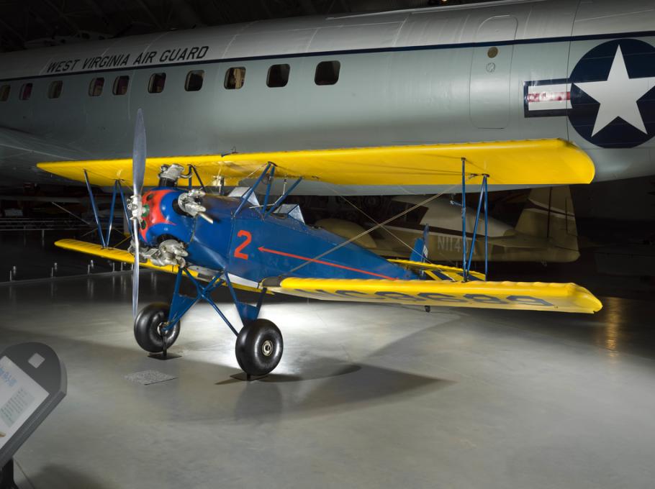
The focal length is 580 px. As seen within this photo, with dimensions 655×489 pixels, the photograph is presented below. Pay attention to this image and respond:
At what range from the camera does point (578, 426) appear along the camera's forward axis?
409cm

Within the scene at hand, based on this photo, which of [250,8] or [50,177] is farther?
[250,8]

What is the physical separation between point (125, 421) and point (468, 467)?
2311 mm

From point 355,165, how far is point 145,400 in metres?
2.81

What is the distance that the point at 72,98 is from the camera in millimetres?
10047

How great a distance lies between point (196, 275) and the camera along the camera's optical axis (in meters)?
5.61

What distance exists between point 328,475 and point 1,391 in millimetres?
1750

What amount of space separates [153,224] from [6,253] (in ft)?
34.5

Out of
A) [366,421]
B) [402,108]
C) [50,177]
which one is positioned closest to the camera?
[366,421]

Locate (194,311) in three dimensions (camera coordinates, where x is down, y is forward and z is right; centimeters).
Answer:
(95, 822, -187)

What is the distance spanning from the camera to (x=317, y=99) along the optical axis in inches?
310

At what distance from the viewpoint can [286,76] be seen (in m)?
8.21

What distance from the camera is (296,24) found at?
27.8 ft

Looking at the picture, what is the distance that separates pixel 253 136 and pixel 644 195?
16.3 metres

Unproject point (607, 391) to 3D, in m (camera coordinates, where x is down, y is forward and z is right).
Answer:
(1.24, 4.90, 2.36)

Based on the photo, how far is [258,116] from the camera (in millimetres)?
8281

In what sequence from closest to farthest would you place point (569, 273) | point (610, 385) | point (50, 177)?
point (610, 385), point (50, 177), point (569, 273)

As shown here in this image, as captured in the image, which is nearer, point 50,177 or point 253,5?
point 50,177

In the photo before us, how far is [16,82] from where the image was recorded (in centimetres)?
1091

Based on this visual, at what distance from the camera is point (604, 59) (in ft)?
20.2

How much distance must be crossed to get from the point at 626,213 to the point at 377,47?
1561 cm

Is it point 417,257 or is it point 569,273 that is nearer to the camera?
point 417,257

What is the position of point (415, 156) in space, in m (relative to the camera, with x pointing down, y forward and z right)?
(-0.77, 5.09, 0.77)
